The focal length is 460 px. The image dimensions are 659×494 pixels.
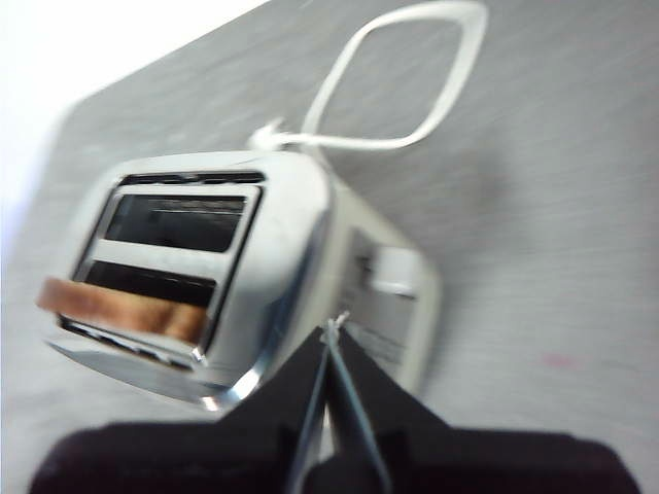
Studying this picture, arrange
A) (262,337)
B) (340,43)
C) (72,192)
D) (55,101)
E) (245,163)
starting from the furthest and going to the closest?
(55,101) > (72,192) > (340,43) > (245,163) > (262,337)

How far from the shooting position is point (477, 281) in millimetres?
369

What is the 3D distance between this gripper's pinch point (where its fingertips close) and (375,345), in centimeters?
15.4

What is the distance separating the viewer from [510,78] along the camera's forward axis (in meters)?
0.422

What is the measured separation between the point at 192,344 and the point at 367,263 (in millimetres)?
105

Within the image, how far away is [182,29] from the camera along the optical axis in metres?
0.800

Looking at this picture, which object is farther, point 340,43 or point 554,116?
point 340,43

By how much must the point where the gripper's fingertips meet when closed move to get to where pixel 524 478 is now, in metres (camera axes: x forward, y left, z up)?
(-0.080, -0.022, -0.001)

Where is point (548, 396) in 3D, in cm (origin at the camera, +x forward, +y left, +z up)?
(31.4, -14.2, -10.2)

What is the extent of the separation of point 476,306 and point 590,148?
0.491 feet

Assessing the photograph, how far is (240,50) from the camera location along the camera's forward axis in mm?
693

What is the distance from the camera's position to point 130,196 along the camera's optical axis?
34.3 centimetres

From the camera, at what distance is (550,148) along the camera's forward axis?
0.377 metres

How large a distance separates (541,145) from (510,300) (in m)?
0.132

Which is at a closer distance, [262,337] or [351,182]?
[262,337]

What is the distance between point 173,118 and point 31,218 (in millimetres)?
388

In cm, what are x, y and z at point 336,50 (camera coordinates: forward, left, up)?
(57.2, 0.2, 23.9)

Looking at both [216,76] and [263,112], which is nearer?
[263,112]

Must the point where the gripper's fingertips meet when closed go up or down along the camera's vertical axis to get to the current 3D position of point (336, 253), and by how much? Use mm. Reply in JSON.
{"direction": "up", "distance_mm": 22}

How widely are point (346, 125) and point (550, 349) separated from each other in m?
0.313

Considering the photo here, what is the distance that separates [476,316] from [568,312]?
0.211 ft

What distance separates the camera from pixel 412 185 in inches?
17.22

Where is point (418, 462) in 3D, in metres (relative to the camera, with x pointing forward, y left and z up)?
(0.054, -0.009, -0.025)

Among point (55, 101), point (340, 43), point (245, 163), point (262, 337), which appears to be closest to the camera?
point (262, 337)

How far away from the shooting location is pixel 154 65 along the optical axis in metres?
0.838

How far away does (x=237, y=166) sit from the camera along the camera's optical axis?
28.7 centimetres

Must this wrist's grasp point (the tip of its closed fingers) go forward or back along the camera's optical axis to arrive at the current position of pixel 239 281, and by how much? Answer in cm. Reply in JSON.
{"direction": "forward", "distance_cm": 11.6}
